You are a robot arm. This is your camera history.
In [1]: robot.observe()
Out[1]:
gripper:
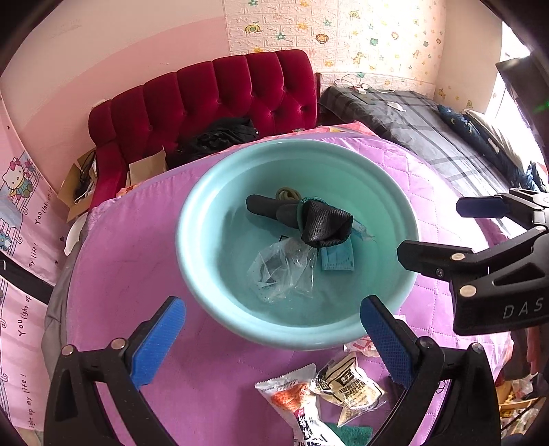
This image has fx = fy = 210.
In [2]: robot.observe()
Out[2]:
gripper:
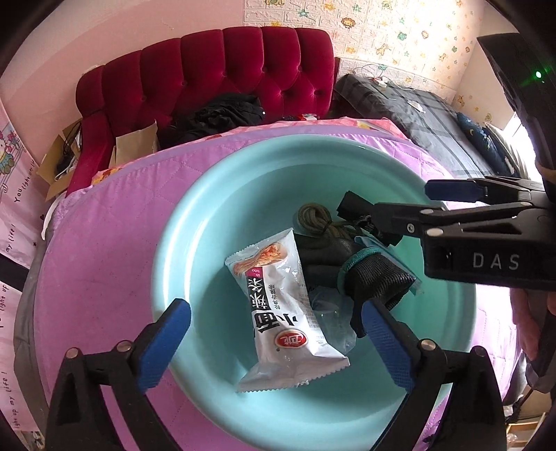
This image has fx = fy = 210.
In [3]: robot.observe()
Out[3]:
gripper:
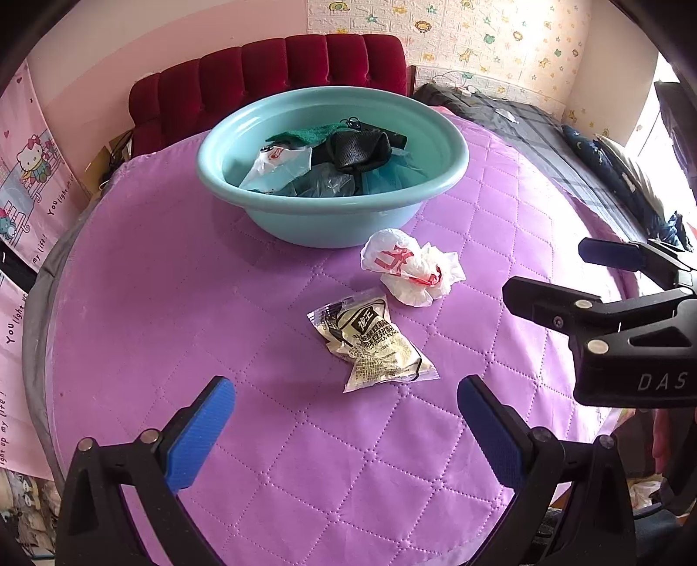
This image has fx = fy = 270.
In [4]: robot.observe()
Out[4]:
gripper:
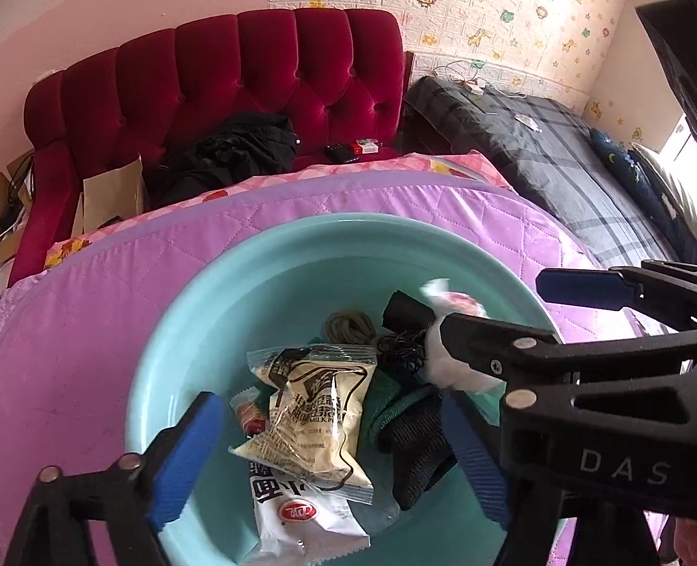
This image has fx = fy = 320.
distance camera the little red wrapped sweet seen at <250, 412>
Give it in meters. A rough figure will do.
0.17
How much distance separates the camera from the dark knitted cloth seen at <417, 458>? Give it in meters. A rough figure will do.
0.14
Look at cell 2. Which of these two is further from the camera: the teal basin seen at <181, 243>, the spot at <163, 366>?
teal basin seen at <181, 243>
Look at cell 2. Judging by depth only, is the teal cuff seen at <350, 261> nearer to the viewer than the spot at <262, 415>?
no
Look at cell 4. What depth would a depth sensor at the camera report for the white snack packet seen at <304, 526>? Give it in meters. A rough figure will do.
0.12
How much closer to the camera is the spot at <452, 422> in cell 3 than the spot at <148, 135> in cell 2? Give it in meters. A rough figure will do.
0.51
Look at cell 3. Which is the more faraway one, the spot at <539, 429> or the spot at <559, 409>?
spot at <559, 409>
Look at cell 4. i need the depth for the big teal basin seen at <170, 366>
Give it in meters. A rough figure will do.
0.15
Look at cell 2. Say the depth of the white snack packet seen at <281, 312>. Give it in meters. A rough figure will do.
0.14
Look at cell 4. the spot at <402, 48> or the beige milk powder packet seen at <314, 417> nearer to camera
beige milk powder packet seen at <314, 417>
